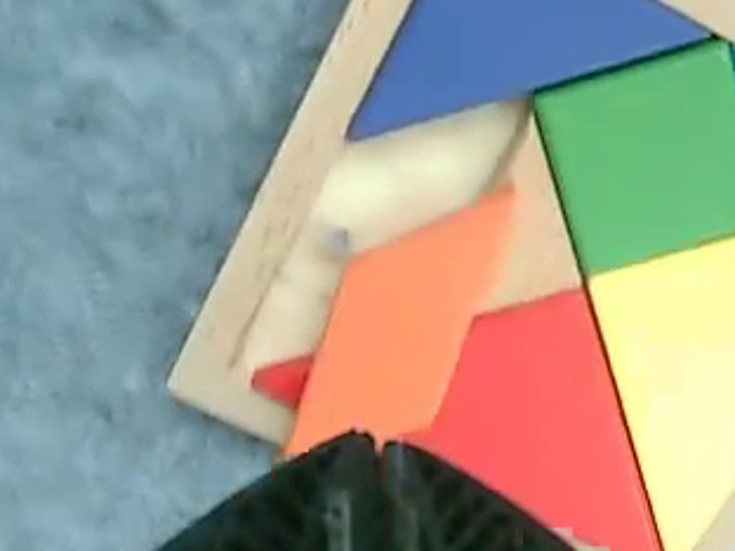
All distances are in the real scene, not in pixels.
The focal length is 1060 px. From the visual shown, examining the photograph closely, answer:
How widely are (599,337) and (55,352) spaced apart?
0.111 m

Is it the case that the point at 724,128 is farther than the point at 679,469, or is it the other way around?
the point at 679,469

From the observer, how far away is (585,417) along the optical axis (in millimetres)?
207

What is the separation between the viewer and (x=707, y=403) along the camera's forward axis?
0.204 metres

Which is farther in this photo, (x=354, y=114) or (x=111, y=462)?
(x=111, y=462)

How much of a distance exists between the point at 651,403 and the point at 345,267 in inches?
2.58

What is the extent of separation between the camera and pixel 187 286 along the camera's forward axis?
21.6 centimetres

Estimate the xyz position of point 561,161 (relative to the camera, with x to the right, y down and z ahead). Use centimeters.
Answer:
(3.5, -2.1, 19.0)

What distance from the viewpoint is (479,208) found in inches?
7.68

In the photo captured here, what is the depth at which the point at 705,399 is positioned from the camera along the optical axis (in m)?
0.204

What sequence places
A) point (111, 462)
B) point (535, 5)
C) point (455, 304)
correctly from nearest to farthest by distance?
point (535, 5) < point (455, 304) < point (111, 462)

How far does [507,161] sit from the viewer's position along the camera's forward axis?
0.629 ft

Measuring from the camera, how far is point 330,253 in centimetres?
20.4

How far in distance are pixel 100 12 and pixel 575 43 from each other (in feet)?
0.284

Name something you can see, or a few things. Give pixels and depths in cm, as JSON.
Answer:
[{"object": "square wooden tray", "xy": [269, 262], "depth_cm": 20.4}, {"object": "red triangle", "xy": [528, 408], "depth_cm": 20.8}, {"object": "green square", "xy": [656, 154], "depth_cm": 18.8}, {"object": "orange parallelogram", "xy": [404, 316], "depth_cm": 20.5}, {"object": "dark blue triangle", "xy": [493, 17], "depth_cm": 18.3}]

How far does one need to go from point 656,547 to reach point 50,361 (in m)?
0.131

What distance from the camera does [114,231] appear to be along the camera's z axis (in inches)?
8.40

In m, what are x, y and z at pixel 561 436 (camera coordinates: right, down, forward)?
(0.039, 0.032, 0.209)
